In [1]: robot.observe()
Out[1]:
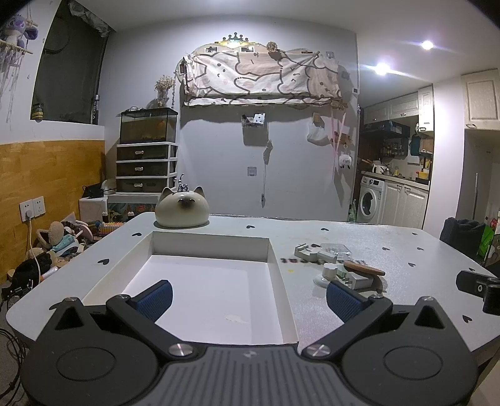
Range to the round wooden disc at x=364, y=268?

42.1 cm

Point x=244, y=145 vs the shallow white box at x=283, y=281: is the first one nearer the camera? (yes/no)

No

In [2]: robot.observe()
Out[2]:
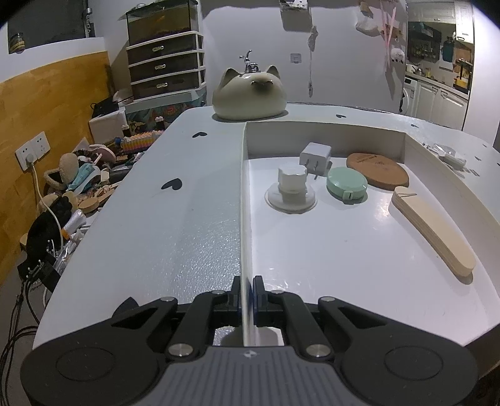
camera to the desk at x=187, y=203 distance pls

25.8 cm

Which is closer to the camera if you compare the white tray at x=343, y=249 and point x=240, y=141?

The white tray at x=343, y=249

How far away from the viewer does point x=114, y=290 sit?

17.2 cm

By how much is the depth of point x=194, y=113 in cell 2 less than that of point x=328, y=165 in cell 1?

81.7 cm

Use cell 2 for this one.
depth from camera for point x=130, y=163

79.1 cm

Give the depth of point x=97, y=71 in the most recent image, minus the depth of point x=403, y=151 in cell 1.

-187.3 cm

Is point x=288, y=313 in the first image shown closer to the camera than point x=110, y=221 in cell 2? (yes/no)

No

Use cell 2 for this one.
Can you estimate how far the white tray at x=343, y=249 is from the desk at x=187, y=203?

17.2 cm

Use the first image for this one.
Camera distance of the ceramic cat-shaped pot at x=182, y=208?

67.8 cm

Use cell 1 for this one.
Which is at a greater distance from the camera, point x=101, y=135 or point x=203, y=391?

Point x=101, y=135

